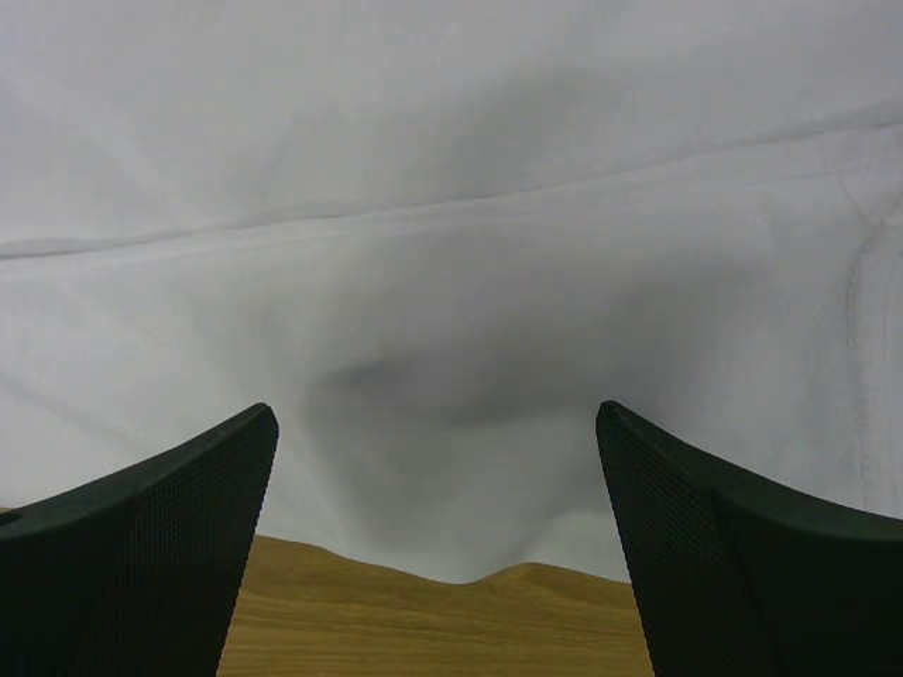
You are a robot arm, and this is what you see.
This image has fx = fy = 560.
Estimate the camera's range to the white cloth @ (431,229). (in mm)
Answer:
156 mm
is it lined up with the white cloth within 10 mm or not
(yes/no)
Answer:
no
